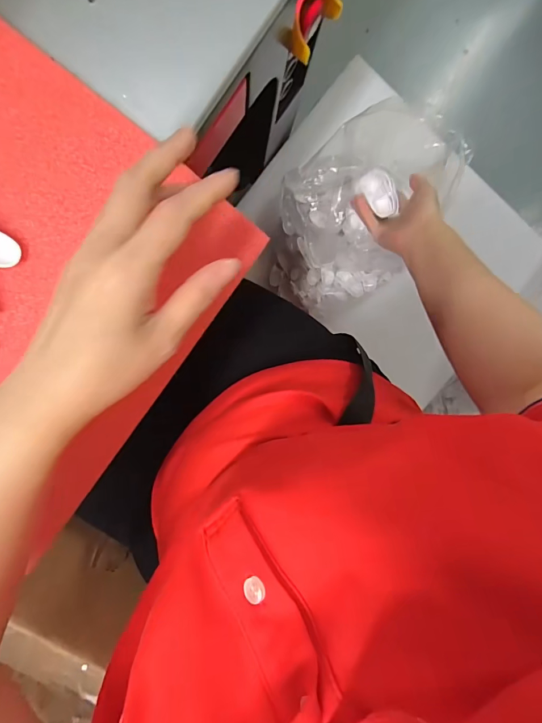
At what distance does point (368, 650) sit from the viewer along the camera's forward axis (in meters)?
0.157

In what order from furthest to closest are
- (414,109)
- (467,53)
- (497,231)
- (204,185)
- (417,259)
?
(414,109) > (467,53) > (497,231) > (417,259) > (204,185)

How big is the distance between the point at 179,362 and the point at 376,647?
0.222 metres

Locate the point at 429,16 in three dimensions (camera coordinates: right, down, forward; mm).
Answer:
(382, -833, 893)

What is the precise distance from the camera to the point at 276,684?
0.543 ft

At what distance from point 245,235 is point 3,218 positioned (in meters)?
0.168

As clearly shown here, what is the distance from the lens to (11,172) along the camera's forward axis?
25.5 centimetres

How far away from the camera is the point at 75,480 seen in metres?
0.300

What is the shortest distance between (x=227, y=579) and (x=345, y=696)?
7.0 centimetres

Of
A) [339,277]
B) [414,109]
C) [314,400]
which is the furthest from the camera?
[414,109]

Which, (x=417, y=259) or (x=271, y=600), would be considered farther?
(x=417, y=259)

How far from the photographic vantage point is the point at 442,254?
1.213 ft

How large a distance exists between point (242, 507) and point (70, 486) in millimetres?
165

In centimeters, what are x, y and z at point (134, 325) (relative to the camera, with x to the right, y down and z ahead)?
(-6.5, -1.8, 18.1)

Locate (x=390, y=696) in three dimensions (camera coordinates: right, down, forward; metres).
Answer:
(0.044, 0.122, 0.145)

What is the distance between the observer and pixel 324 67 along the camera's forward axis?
1017mm

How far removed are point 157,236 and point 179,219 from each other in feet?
0.048

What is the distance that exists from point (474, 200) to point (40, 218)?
0.777 meters

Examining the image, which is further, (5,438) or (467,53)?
(467,53)

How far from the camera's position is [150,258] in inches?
6.82

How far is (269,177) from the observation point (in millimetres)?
660

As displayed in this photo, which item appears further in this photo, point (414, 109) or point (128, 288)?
point (414, 109)

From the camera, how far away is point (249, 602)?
7.41 inches
